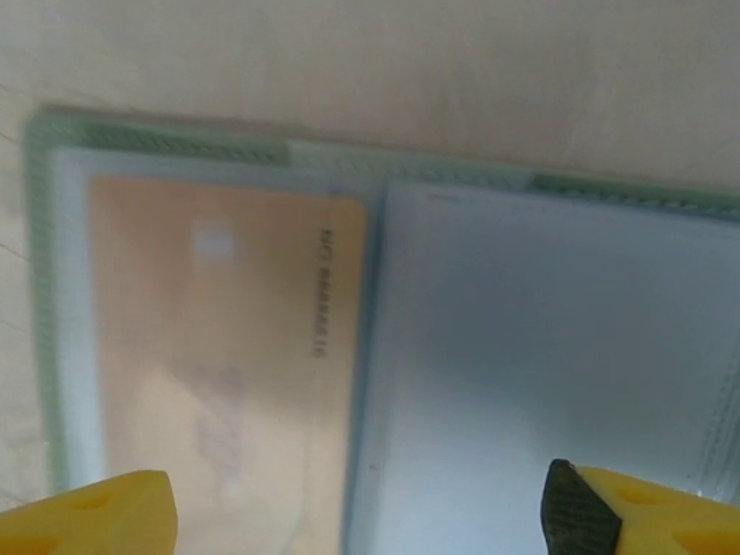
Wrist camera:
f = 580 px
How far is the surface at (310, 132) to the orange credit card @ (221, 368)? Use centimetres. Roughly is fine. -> 5 centimetres
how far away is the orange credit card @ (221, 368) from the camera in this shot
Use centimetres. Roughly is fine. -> 12 centimetres
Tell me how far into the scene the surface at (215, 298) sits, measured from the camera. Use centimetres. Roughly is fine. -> 11 centimetres
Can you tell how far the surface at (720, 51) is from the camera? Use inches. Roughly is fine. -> 4 inches
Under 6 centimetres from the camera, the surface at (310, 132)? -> nope
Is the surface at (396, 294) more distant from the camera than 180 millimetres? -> nope
